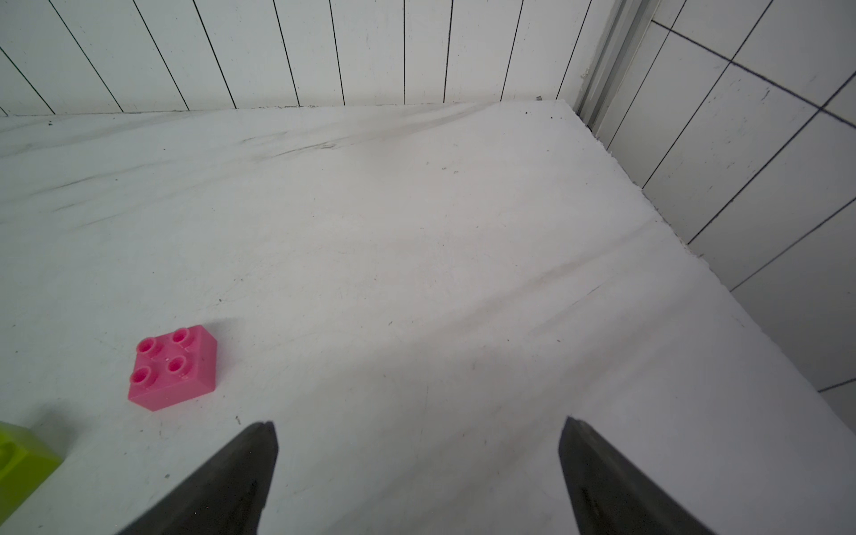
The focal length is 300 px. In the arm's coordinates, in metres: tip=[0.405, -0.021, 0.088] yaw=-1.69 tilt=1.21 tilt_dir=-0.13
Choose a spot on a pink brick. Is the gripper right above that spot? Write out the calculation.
Pink brick: at (174, 368)
Where the gripper would land: (414, 482)
Offset right in the image: about -0.129 m
Offset up in the image: about 0.043 m
Image right, in the arm's axes = (cos(yaw), sin(yaw)) = (cos(-1.69), sin(-1.69)) = (-0.119, -0.993)
Image up, in the arm's axes = (-sin(yaw), cos(yaw)) = (0.993, -0.119)
Move = offset right * image right + offset up * image up = -0.129 * (-0.119, -0.993) + 0.043 * (0.993, -0.119) = (0.058, 0.123) m
New position = tip + move = (0.405, -0.021) + (0.058, 0.123) = (0.463, 0.102) m
Distance to move = sqrt(0.058^2 + 0.123^2) = 0.136 m
Lined up (within 0.02 m)? 0.136 >= 0.02, so no
